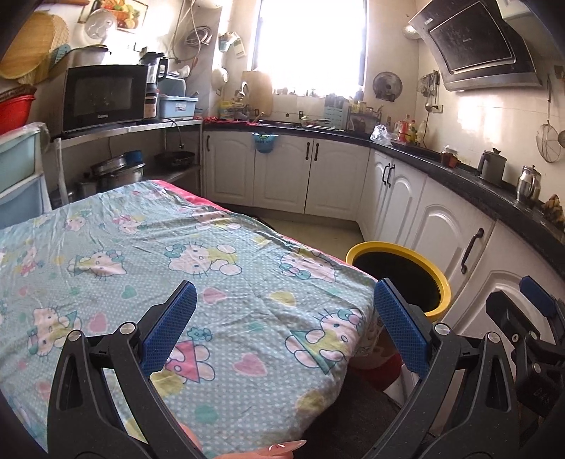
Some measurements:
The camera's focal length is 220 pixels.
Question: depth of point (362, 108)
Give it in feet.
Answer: About 5.4 feet.

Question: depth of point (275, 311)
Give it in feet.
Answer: About 0.8 feet.

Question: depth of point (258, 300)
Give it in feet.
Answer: About 0.9 feet.

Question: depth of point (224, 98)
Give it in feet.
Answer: About 5.9 feet.

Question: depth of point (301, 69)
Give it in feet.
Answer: About 5.5 feet.

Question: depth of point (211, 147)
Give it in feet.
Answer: About 5.0 feet.

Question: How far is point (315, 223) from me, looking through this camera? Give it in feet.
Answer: About 5.6 feet.

